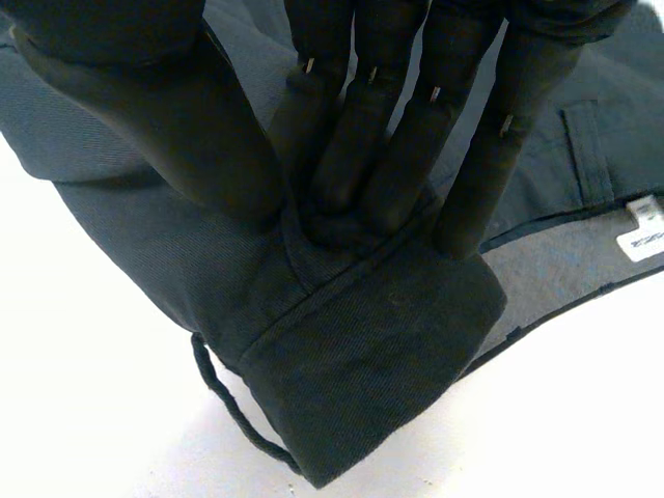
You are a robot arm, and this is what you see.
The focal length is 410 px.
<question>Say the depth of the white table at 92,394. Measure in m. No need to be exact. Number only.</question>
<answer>0.18</answer>
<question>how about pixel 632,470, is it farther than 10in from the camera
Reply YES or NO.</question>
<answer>NO</answer>
